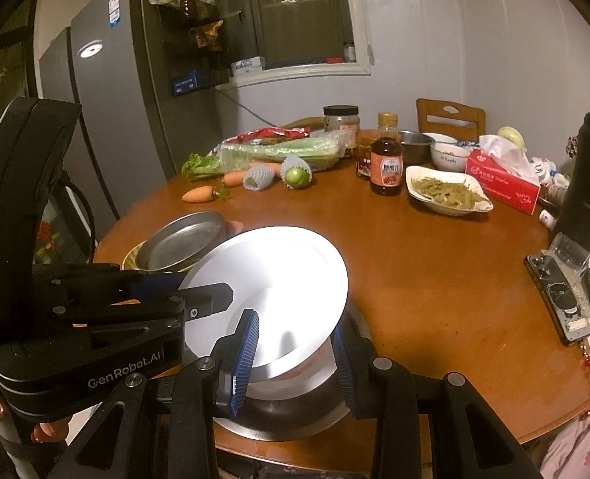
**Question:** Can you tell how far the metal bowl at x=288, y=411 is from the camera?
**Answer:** 136 mm

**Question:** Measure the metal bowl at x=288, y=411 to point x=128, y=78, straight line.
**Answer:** 1164 mm

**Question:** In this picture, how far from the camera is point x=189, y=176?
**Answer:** 603 mm

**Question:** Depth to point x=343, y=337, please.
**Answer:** 95 mm

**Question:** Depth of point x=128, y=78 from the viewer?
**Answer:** 678 mm

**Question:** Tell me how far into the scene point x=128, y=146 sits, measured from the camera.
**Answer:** 876 mm

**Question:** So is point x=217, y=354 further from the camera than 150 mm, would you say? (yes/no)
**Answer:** no

